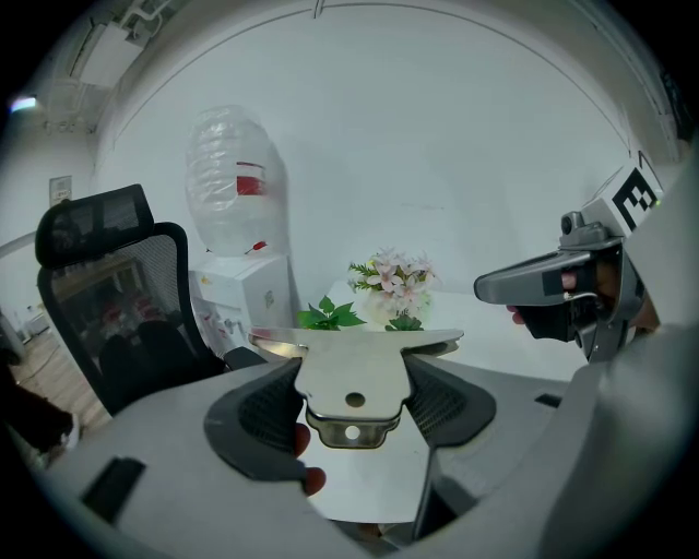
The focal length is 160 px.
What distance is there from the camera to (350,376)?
0.239ft

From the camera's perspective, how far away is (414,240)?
1.948 feet

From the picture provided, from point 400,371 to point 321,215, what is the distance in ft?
2.001

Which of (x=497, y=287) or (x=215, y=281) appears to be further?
(x=215, y=281)

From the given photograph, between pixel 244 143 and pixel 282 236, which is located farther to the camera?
pixel 282 236

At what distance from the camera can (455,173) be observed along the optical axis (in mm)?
486

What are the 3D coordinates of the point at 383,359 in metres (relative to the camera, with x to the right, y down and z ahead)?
(0.018, 0.046, 0.085)

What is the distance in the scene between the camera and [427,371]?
67mm

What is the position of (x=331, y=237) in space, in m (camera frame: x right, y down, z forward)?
(-0.076, -0.157, 0.623)

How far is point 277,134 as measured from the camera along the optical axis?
492 mm

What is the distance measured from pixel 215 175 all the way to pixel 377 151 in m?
0.522

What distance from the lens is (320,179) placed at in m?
0.550

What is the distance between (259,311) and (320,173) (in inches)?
21.20

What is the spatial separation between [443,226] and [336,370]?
649 mm

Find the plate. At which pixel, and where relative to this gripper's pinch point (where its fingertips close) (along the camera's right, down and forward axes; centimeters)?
(355, 376), offset (-0.6, -0.6, -3.7)

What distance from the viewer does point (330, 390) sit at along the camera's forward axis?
0.065m

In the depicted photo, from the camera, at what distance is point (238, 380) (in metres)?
0.056

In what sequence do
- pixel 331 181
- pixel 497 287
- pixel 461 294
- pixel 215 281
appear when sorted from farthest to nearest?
1. pixel 461 294
2. pixel 331 181
3. pixel 215 281
4. pixel 497 287
